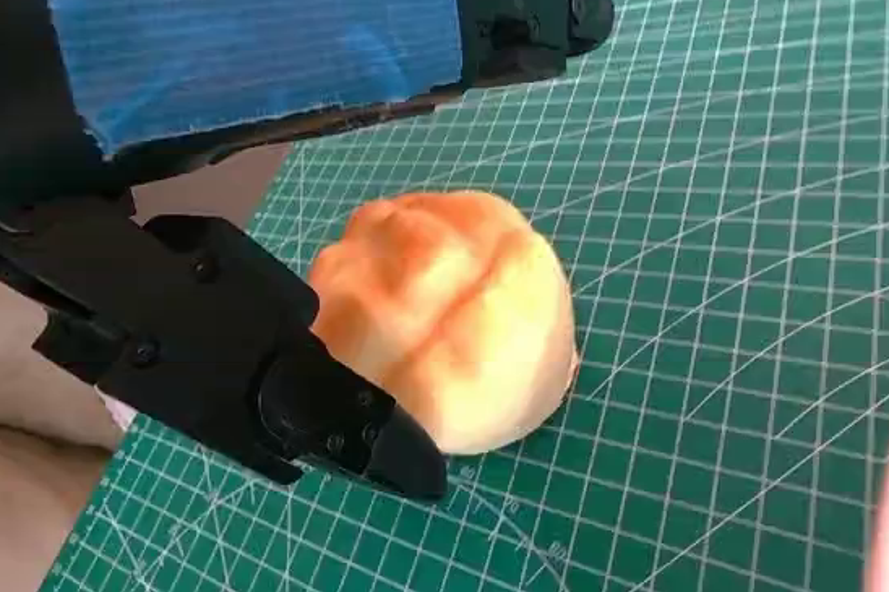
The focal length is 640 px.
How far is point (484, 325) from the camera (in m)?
0.15
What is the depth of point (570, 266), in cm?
19.2
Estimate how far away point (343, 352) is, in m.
0.15
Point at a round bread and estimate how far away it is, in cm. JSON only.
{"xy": [459, 312], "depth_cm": 15.0}
